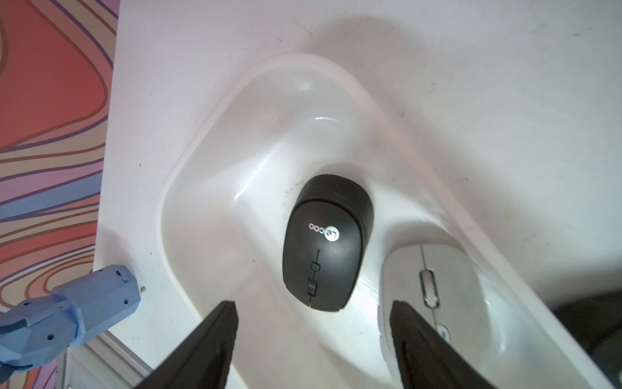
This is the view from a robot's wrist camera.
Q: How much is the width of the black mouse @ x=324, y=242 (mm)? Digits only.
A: 58
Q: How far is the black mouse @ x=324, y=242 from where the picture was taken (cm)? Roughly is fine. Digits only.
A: 15
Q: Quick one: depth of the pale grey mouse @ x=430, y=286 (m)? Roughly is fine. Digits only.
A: 0.13
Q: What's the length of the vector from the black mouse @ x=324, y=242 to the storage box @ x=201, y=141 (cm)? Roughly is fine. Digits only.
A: 10
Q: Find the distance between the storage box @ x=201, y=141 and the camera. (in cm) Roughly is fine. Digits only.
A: 13
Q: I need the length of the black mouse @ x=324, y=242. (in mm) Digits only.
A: 93
